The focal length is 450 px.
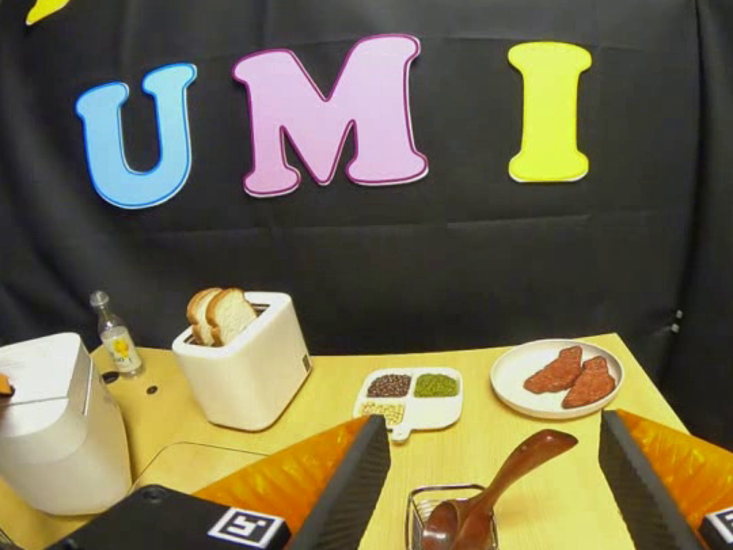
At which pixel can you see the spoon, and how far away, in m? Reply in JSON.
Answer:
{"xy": [478, 509], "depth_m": 0.297}

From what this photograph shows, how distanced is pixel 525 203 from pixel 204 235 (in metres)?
0.644

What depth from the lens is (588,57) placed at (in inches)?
25.80

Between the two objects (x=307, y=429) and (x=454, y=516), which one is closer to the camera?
(x=454, y=516)

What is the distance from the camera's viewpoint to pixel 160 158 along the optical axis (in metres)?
0.792

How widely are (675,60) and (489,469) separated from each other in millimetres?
932

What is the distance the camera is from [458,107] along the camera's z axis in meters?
0.719

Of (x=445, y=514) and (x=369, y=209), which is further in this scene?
(x=369, y=209)

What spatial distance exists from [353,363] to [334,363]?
0.119ft

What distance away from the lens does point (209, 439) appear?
59.1 centimetres

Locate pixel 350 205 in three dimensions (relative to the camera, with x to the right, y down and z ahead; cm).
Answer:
(-3.1, -14.3, 79.9)

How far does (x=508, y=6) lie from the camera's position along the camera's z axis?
0.639 meters

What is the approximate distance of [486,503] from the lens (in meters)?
0.299

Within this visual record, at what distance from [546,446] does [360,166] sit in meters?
0.634

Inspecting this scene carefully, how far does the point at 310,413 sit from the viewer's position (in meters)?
0.635

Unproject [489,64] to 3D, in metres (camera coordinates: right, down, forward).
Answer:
(0.205, -0.436, 0.685)

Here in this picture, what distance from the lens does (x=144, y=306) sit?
912 millimetres

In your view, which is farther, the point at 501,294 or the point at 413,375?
the point at 501,294
